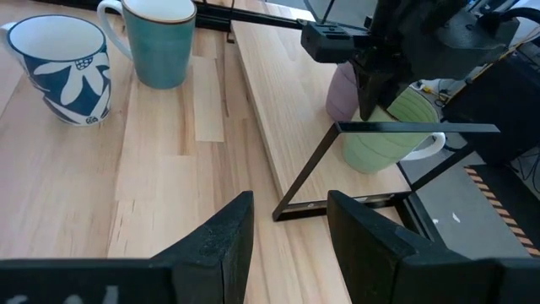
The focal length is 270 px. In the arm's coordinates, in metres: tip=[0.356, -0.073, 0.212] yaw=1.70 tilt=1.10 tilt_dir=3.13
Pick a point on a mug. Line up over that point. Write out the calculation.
Mug: pixel (55, 42)
Going straight down, the gripper lands: below the image
Error right in the image ~ -0.233 m
Error up in the image ~ 0.244 m
Image right, in the arm's axes = (cos(yaw), sin(yaw)) = (cos(1.70), sin(1.70)) = (-0.129, 0.992)
Image up, in the arm's axes = (-sin(yaw), cos(yaw)) = (-0.992, -0.129)
Move = error right * image right + error up * image up = -0.233 * (-0.129, 0.992) + 0.244 * (-0.992, -0.129) = (-0.212, -0.263) m
New position = tip + move = (0.356, -0.073) + (-0.212, -0.263) = (0.144, -0.336) m
Distance to move = sqrt((-0.212)**2 + (-0.263)**2) = 0.338 m
Lined up before the move (within 0.02 m)? 0.338 >= 0.02, so no
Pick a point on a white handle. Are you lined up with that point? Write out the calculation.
White handle: pixel (423, 153)
Going straight down, the gripper lands: below the image
Error right in the image ~ 0.231 m
Error up in the image ~ 0.180 m
Image right, in the arm's axes = (cos(yaw), sin(yaw)) = (cos(1.70), sin(1.70)) = (-0.129, 0.992)
Image up, in the arm's axes = (-sin(yaw), cos(yaw)) = (-0.992, -0.129)
Move = error right * image right + error up * image up = 0.231 * (-0.129, 0.992) + 0.180 * (-0.992, -0.129) = (-0.208, 0.206) m
New position = tip + move = (0.356, -0.073) + (-0.208, 0.206) = (0.148, 0.133) m
Distance to move = sqrt((-0.208)**2 + 0.206**2) = 0.293 m
Lined up (within 0.02 m)? 0.293 >= 0.02, so no
